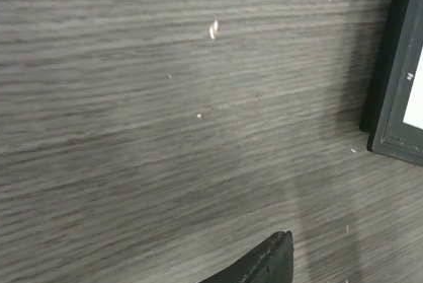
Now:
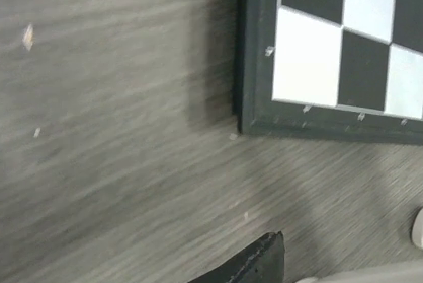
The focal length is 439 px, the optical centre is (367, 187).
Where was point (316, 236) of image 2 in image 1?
[402, 262]
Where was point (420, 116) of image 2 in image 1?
out of view
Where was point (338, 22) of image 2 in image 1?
out of view
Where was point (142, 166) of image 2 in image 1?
[273, 164]
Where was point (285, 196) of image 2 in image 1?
[384, 217]
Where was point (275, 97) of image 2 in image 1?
[405, 121]
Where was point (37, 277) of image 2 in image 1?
[167, 248]
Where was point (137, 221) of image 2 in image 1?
[257, 214]
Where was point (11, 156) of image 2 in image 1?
[175, 133]
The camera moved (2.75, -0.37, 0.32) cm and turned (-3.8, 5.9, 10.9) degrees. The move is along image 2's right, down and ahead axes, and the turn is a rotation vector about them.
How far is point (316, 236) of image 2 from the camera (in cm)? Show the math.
In image 1: (402, 262)
Lens distortion: small
With the camera's turn undone = (402, 262) rotated by (3.8, -5.9, -10.9) degrees = (367, 229)
Shift in x = 367 - 316 = 51 px
Pixels from centre = 367 - 367 = 0 px
Depth = (focal length × move right - pixels from centre × move ahead) / shift = (439 × 2.75 - 0 × 0.32) / 51 = (1207.25 - 0) / 51 = 1207.25 / 51 = 23.7 cm
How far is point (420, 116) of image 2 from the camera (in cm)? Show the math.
In image 1: out of view, so can't triangulate
Estimated depth ≈ 25.3 cm
